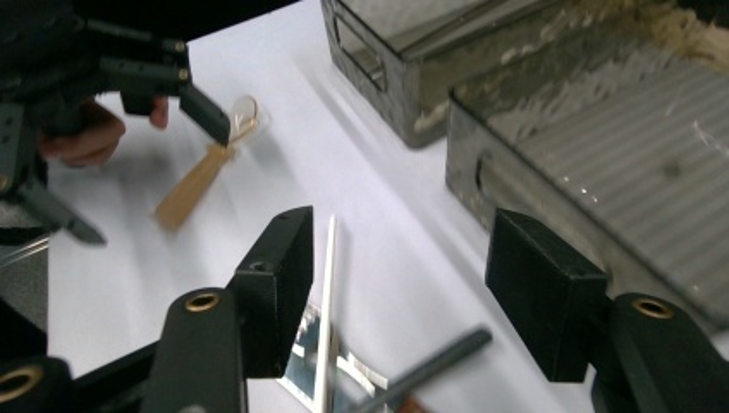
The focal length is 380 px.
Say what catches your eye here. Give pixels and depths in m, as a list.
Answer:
- white stick [327, 310]: 0.212 m

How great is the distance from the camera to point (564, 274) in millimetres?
71

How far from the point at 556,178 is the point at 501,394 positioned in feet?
0.47

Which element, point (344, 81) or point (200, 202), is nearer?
point (200, 202)

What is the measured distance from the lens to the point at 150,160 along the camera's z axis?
313 millimetres

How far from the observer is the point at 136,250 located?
0.26 metres

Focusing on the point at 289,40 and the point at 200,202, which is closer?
the point at 200,202

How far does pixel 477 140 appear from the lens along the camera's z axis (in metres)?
0.19

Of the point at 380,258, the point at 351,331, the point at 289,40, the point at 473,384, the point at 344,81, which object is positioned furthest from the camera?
the point at 289,40

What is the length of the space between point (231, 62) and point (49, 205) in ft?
0.84

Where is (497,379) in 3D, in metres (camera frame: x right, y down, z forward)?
(0.066, 0.085, 0.182)

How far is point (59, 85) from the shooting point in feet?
0.68

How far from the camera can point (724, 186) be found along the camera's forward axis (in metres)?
0.23

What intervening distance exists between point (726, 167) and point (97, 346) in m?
0.40

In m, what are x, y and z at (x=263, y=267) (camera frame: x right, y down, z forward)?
(-0.019, 0.012, 0.072)

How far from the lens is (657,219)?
22.2cm

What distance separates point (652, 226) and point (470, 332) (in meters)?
0.13

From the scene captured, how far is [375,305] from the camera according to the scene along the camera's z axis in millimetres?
213
